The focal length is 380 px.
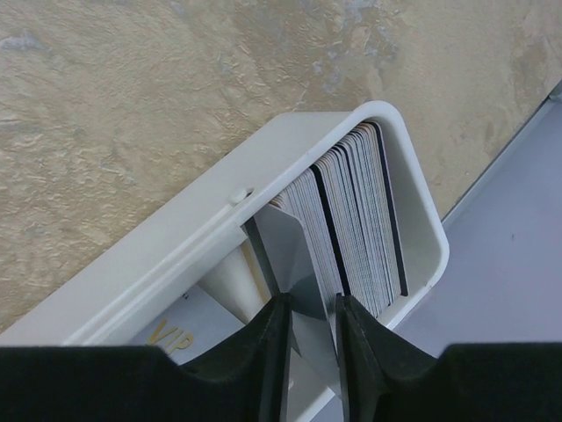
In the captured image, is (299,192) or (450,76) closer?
(299,192)

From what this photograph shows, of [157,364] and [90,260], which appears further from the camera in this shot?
[90,260]

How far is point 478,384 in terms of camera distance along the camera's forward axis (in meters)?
0.034

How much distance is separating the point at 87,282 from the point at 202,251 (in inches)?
2.11

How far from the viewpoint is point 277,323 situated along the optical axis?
11.7 centimetres

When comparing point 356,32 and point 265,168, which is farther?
point 356,32

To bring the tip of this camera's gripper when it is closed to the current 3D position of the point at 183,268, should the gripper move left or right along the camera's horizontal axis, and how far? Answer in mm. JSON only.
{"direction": "left", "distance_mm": 40}

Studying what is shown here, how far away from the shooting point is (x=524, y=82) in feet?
0.857

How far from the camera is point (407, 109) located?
21.6 cm

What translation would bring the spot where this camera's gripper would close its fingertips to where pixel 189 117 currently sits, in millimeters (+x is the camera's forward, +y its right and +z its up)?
(17, -50, 76)

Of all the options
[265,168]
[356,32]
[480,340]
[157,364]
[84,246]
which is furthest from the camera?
[480,340]

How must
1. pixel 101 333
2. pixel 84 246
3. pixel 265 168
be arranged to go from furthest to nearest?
1. pixel 84 246
2. pixel 265 168
3. pixel 101 333

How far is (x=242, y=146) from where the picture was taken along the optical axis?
6.67 inches

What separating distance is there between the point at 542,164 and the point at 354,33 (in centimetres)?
22.5

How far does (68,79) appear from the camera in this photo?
14.0 cm

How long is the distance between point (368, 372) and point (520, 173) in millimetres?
303

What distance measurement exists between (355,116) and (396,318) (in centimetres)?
8.9

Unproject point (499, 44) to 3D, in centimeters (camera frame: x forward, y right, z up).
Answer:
(23.6, 14.3, 10.9)

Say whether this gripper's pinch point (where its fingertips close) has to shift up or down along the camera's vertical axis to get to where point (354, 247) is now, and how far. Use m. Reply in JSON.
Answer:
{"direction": "up", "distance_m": 0.024}

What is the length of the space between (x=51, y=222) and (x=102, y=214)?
17 millimetres

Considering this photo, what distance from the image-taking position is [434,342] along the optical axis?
0.265 meters

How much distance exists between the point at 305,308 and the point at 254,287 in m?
0.020

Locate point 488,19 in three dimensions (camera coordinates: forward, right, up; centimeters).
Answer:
(22.5, 13.0, 12.0)

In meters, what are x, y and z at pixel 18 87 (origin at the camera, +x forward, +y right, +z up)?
(0.135, -0.086, 0.041)

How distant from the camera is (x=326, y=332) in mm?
137

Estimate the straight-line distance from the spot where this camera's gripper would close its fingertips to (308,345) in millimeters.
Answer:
14

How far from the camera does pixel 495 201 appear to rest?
1.002 ft
